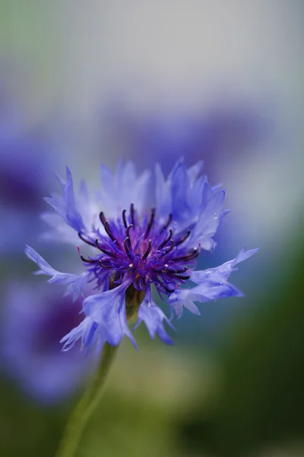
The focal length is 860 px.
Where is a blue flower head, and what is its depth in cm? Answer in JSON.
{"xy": [137, 250], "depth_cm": 15.6}
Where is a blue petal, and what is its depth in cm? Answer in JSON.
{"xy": [208, 286], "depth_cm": 13.7}
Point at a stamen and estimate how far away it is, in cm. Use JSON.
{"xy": [150, 223], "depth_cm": 16.0}
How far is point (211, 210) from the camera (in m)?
0.151
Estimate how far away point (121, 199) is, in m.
0.172
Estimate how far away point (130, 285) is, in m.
0.150
